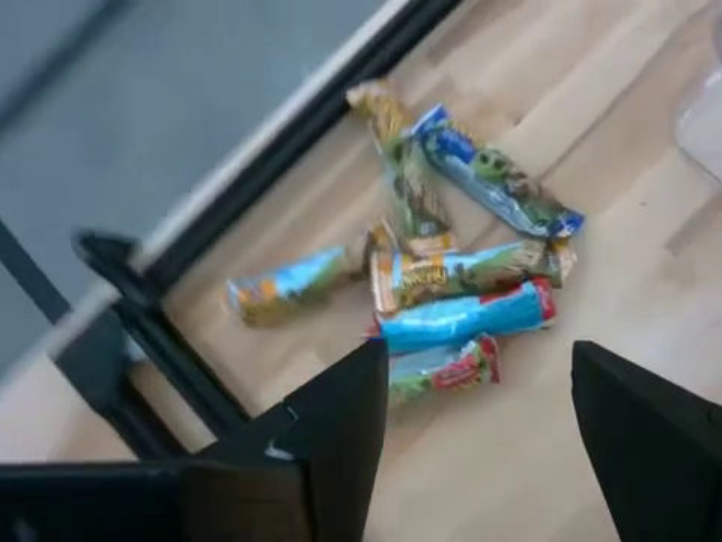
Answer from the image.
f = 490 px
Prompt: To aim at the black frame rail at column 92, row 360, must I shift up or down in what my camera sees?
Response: Down.

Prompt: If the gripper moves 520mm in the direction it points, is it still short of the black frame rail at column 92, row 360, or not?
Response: Nope.

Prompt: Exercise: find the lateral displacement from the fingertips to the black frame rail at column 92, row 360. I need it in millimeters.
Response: Left: 260mm.

